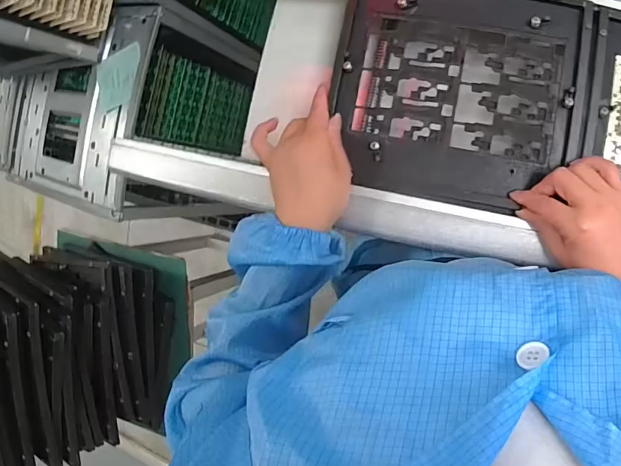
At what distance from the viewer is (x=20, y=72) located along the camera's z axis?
2.449 ft

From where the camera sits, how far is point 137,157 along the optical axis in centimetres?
60.8

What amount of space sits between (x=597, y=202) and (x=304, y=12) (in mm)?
453

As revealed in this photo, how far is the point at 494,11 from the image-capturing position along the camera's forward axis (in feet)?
1.323

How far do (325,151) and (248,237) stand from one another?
0.110 m

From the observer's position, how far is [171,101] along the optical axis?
2.672 ft

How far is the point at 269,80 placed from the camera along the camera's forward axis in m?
0.623

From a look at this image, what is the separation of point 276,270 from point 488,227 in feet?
0.692

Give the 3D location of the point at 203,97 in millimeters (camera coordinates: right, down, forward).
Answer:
(-227, -268, 900)

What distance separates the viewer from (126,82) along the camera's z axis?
63.9 centimetres

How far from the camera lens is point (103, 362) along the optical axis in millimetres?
661

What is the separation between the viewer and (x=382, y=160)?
0.467 metres

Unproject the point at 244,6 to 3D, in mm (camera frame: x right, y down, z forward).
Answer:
(-152, -452, 856)

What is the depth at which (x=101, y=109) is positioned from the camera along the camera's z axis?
0.657 m

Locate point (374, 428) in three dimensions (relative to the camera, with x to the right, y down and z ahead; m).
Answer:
(0.031, 0.108, 0.238)
